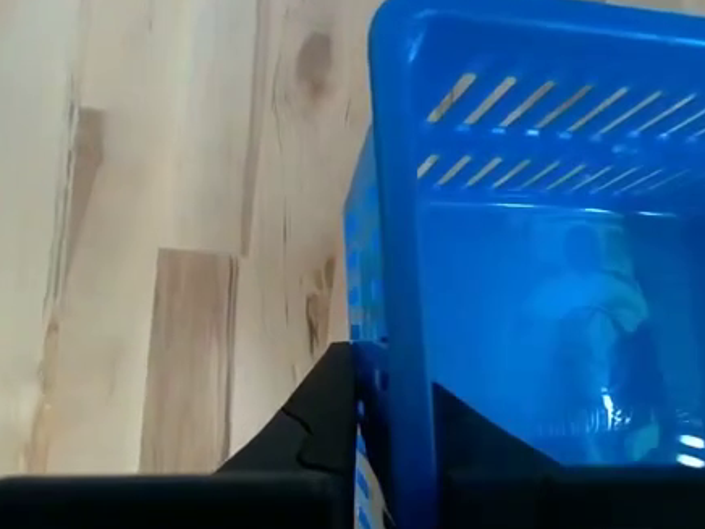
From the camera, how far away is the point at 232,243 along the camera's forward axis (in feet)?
0.846

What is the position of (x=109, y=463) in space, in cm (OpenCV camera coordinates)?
(-12.1, 9.8, 24.7)

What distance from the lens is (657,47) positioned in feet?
0.365

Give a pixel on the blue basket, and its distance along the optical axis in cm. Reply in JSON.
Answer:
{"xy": [594, 290], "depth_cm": 19.4}

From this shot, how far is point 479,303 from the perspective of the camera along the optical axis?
180mm

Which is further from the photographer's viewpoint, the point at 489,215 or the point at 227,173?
the point at 227,173

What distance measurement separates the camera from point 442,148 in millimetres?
148

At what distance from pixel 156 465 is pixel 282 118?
184 millimetres

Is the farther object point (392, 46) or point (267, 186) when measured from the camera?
point (267, 186)

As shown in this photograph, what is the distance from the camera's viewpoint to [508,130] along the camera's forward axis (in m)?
0.142

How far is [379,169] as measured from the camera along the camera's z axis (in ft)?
0.267

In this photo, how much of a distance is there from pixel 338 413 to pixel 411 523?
0.017 m

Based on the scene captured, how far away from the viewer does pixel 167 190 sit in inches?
9.87

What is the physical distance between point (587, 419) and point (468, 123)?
116mm

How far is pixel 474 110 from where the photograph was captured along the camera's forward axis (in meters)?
0.131

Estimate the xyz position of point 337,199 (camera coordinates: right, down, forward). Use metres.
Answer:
(-0.009, -0.033, 0.269)
